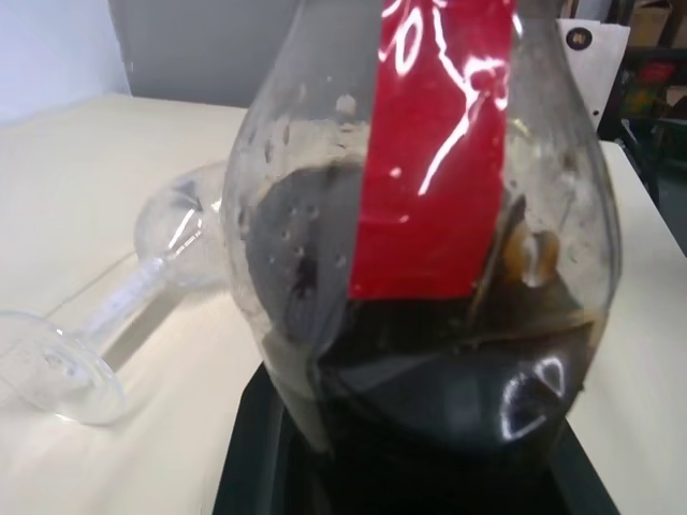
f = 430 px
1. Can you estimate how far the point at (407, 170) is from the point at (430, 129) (mm)?
9
2. Can you estimate how far the point at (49, 298) is from the point at (639, 484) (mm)?
344
3. Can you estimate how far the point at (594, 395) is from the point at (26, 461) (mm)?
272
4. Find the distance between the point at (136, 281) and the camera. (Unit: mm)
231
5. Could you estimate how far the point at (594, 395) is from the camera (mm)?
212
6. distance camera the point at (430, 129)
(Unit: mm)
77
7. distance from camera to the point at (639, 484) (mm)?
176
8. Judge whether the point at (407, 170) lies more than 200 mm away from the camera.
nope
